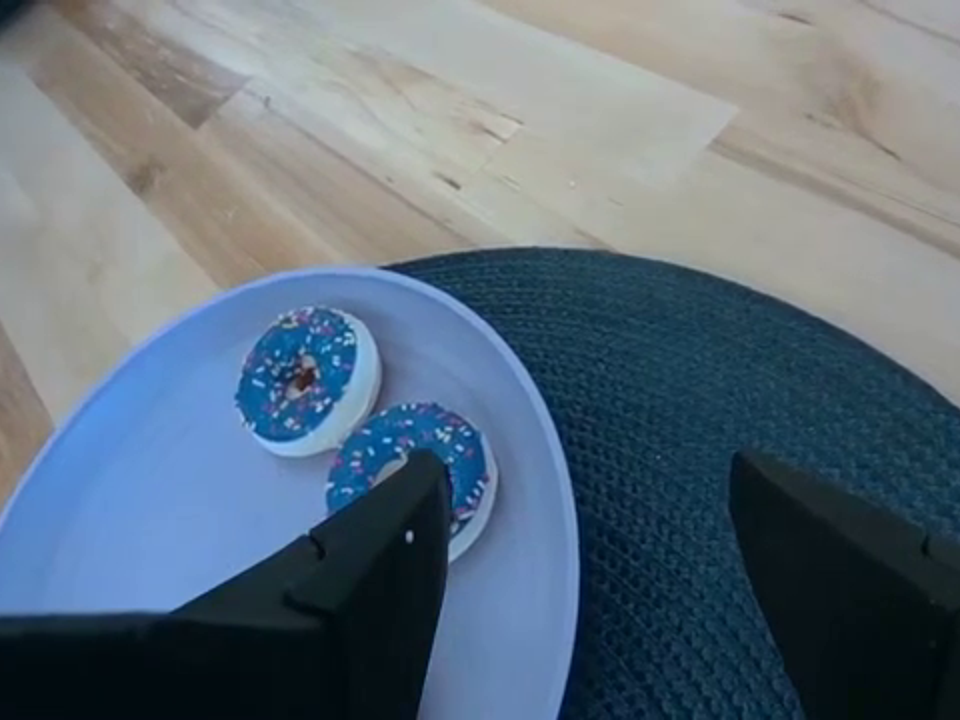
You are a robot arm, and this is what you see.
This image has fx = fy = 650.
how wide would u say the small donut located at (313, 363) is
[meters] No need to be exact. 0.05m
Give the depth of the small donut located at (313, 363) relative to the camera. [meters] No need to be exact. 0.20m
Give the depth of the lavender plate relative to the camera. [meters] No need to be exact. 0.22m
